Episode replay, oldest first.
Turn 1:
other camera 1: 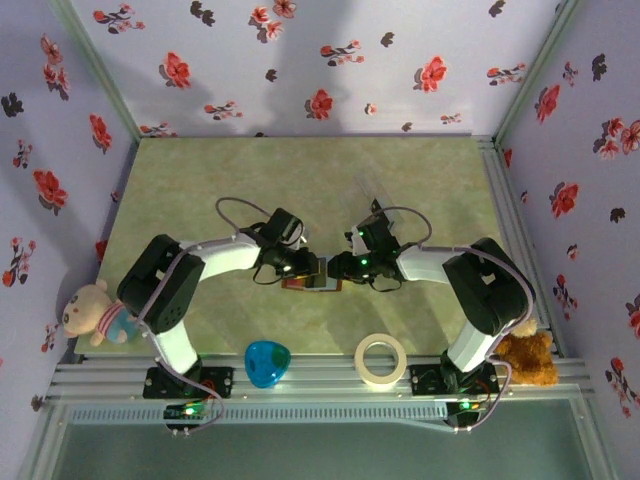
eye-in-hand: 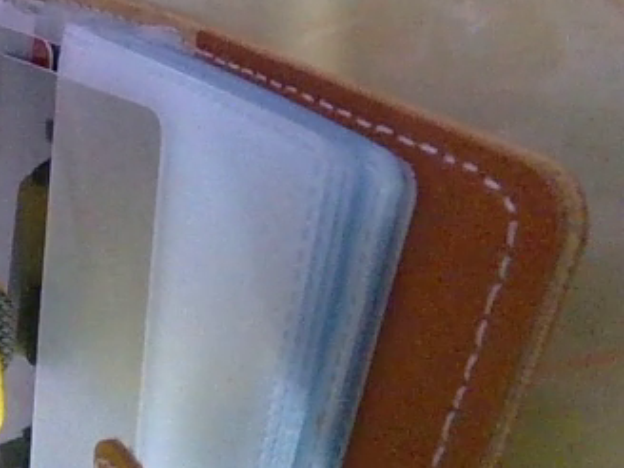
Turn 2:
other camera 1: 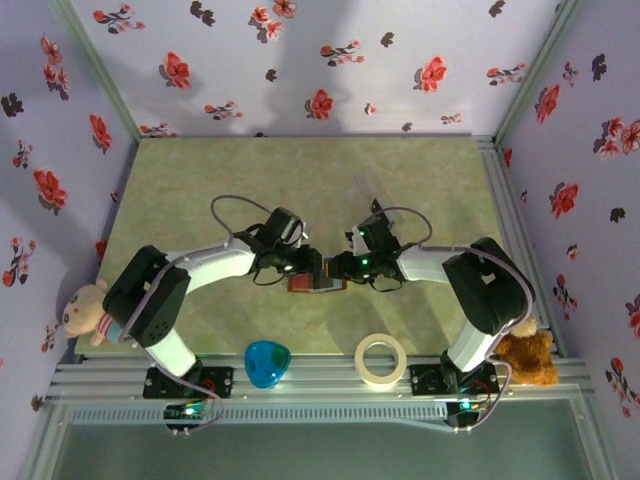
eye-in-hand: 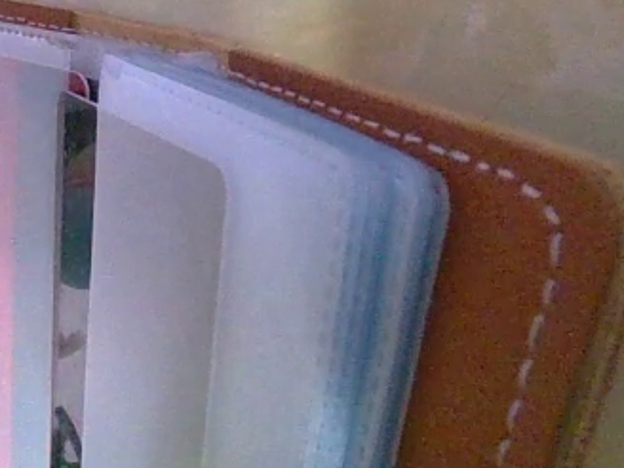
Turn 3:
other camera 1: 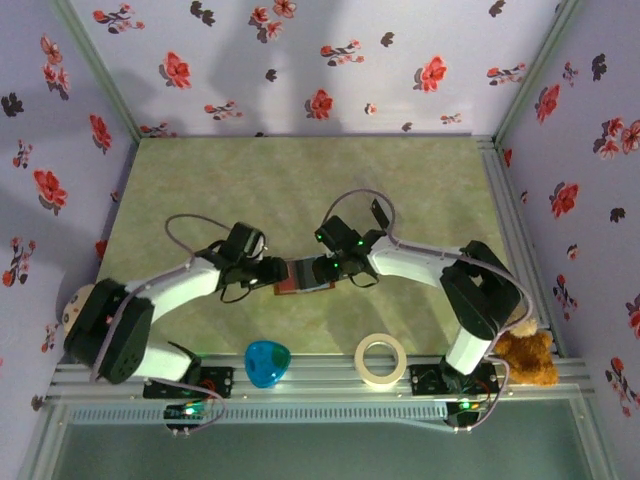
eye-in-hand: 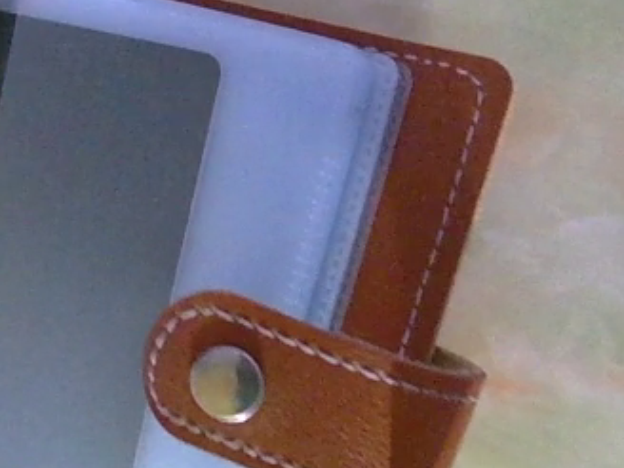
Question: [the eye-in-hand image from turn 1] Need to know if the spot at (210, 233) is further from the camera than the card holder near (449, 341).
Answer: Yes

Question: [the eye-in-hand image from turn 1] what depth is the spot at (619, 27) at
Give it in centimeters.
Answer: ~7.3 centimetres

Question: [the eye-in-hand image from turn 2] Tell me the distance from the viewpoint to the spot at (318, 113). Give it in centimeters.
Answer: ~7.4 centimetres

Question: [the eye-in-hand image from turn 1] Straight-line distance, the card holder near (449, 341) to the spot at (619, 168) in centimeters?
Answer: ~2.5 centimetres

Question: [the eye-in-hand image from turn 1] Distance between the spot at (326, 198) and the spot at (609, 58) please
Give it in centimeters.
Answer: ~3.0 centimetres

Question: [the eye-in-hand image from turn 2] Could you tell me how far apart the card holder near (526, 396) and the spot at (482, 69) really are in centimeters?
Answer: ~3.7 centimetres

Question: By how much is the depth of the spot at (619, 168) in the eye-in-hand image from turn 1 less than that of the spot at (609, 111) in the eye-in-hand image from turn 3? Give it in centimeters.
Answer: 4.2 centimetres

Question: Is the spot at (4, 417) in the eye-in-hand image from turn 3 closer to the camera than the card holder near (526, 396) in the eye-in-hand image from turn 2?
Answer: No

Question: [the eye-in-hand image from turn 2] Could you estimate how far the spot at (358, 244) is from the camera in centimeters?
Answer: ~6.3 centimetres

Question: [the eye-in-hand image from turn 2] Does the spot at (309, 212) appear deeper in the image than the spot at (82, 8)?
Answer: No

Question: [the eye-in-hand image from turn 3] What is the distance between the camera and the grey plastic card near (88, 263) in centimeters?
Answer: ~11.4 centimetres

